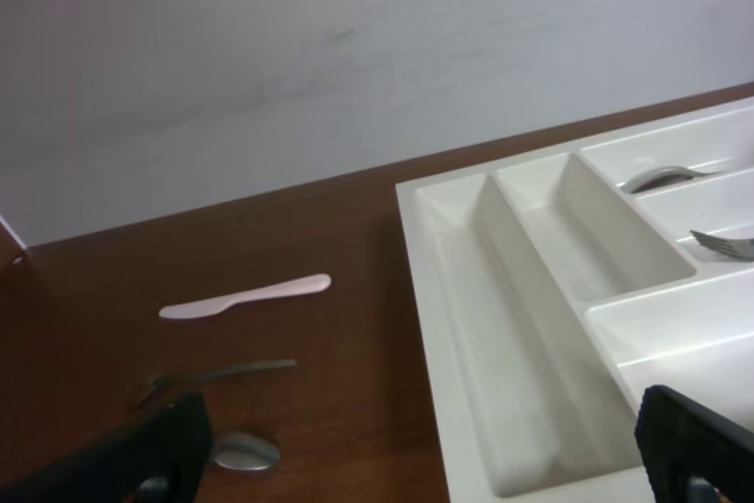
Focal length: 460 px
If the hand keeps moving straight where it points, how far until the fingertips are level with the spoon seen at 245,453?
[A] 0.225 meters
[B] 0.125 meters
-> B
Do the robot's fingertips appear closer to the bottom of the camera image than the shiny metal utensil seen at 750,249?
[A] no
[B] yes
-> B
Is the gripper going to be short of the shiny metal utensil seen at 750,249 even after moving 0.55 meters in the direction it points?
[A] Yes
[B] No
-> B
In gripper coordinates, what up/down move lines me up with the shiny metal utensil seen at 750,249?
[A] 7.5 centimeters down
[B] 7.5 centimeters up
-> A
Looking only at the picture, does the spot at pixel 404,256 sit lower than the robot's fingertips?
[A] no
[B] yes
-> A
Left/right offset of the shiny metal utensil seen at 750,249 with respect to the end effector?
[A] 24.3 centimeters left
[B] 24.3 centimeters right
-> B
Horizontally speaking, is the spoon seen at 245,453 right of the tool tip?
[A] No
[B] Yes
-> A
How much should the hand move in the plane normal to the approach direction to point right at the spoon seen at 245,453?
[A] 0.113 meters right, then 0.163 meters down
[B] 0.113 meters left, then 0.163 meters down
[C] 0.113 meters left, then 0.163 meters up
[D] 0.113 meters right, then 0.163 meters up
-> B
